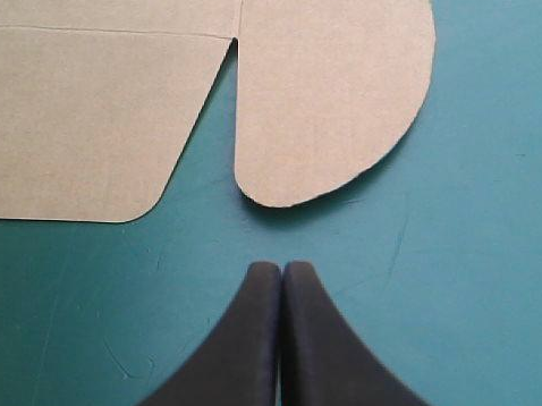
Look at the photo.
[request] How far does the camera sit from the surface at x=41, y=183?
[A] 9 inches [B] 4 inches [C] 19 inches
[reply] [A] 9 inches
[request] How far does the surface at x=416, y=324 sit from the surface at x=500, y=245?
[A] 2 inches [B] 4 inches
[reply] [A] 2 inches
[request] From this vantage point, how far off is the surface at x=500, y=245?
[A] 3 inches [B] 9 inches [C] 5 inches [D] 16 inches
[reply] [B] 9 inches
